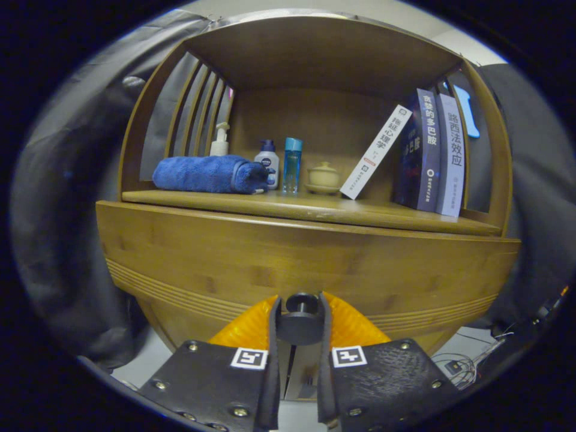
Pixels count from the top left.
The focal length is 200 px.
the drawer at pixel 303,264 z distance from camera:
16.7 cm.
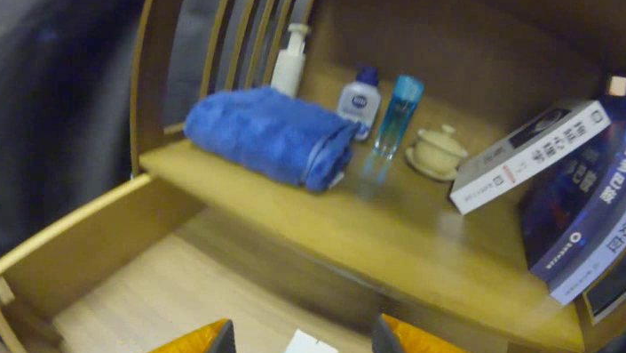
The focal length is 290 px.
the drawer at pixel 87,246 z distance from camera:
20.3 cm.
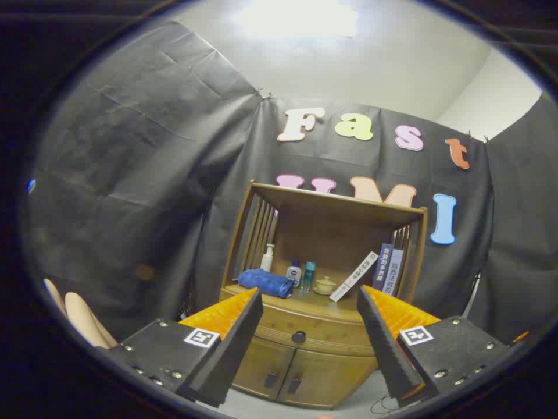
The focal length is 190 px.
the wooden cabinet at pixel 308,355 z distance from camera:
37.3 cm.
